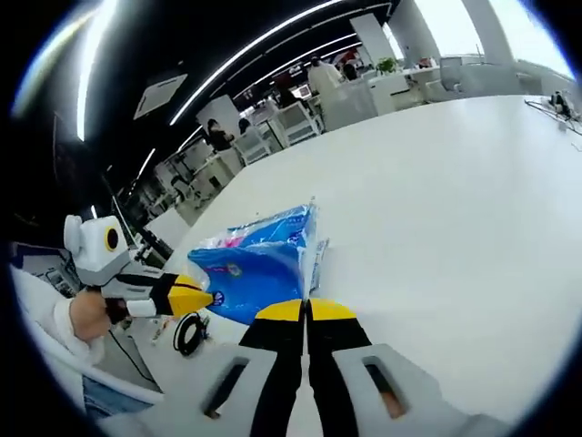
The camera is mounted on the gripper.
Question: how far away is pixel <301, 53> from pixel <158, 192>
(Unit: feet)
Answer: 19.2 ft

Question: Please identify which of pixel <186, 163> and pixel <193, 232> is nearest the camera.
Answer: pixel <193, 232>

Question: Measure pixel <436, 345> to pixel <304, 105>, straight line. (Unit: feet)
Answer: 9.0 ft

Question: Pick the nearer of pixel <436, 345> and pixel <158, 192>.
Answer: pixel <436, 345>

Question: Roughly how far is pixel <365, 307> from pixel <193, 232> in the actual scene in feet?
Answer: 2.7 ft

